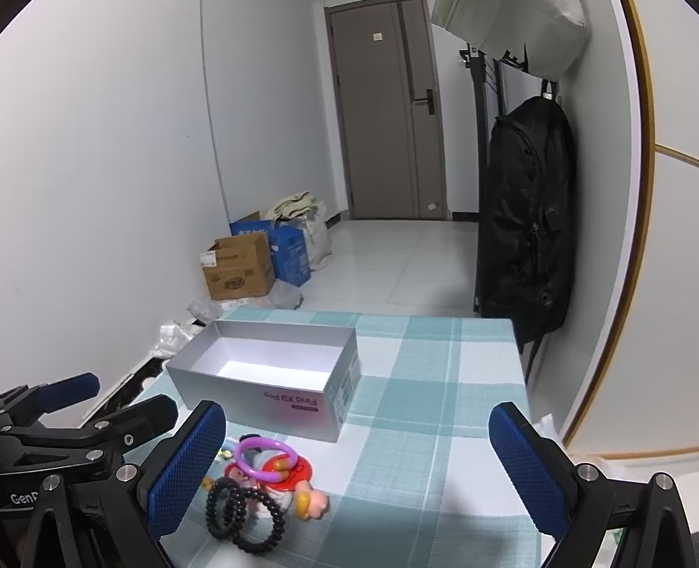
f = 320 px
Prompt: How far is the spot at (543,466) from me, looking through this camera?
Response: It's roughly 60 millimeters from the lens.

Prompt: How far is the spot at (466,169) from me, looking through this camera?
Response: It's roughly 2215 millimeters from the lens.

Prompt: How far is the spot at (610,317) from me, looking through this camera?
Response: It's roughly 310 millimeters from the lens.

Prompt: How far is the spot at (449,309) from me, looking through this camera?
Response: It's roughly 1237 millimeters from the lens.

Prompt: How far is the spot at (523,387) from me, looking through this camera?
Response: It's roughly 270 millimeters from the lens.

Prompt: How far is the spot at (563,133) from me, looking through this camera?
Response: It's roughly 378 millimeters from the lens.

